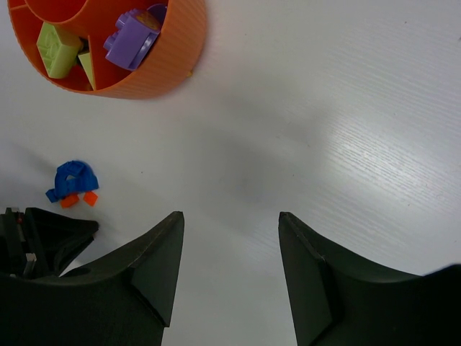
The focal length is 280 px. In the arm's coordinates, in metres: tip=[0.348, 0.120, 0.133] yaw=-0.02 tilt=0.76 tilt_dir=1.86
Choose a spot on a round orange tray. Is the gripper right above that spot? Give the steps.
Round orange tray: pixel (90, 19)
Going straight down, the gripper lands at: (271, 178)
Offset right in the image ~ -0.115 m
Offset up in the image ~ 0.125 m
Image right, in the arm's axes = (cos(yaw), sin(yaw)) = (cos(-0.02), sin(-0.02)) = (1.000, -0.020)
Image up, in the arm's axes = (-sin(yaw), cos(yaw)) = (0.020, 1.000)
Move = offset right * image right + offset up * image up = -0.115 * (1.000, -0.020) + 0.125 * (0.020, 1.000) = (-0.113, 0.127) m
New position = tip + move = (0.348, 0.120) + (-0.113, 0.127) = (0.235, 0.247) m
Length of the move = sqrt((-0.113)**2 + 0.127**2) = 0.170 m
Lined up (within 0.02 m)? 0.170 >= 0.02, so no
